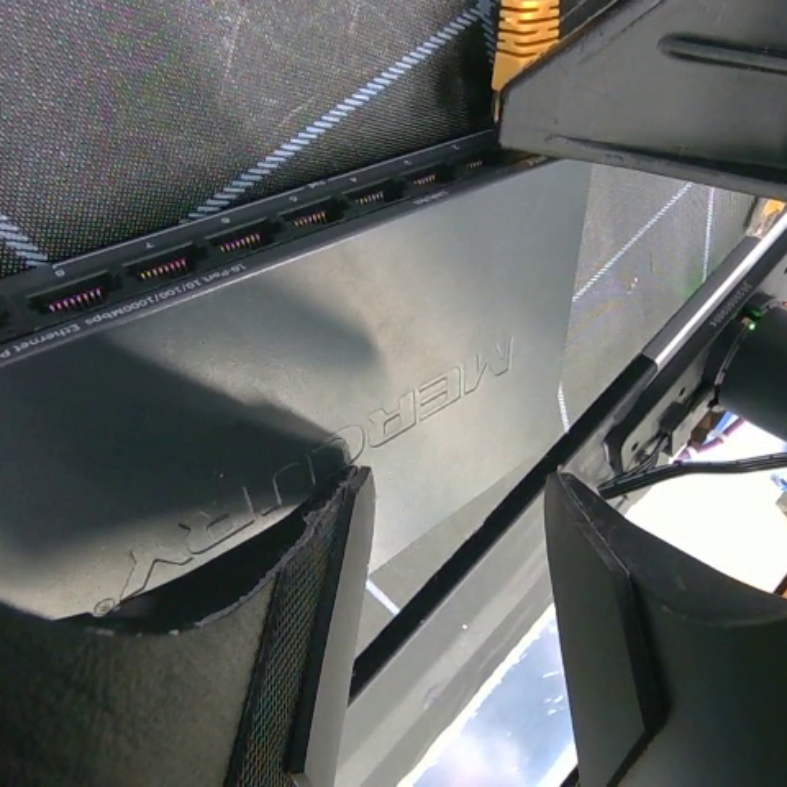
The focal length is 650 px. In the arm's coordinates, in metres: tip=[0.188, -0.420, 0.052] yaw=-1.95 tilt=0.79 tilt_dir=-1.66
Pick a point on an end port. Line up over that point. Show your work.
End port: pixel (166, 266)
Spot straight below the gripper: (389, 427)
Error right in the image ≈ -0.040 m
Error up in the image ≈ 0.056 m
Image right, in the arm's axes = (cos(yaw), sin(yaw)) = (cos(-1.95), sin(-1.95)) = (-0.370, -0.929)
Image up, in the arm's axes = (-sin(yaw), cos(yaw)) = (0.929, -0.370)
Move = error right · image right + error up · image up = -0.040 · (-0.370, -0.929) + 0.056 · (0.929, -0.370) = (0.067, 0.016) m
Target = tip + move = (0.188, -0.420) + (0.067, 0.016) = (0.255, -0.404) m
Length of the move = √(0.067² + 0.016²) = 0.069 m
Lined up to begin with (within 0.02 m)? 0.069 ≥ 0.02, so no
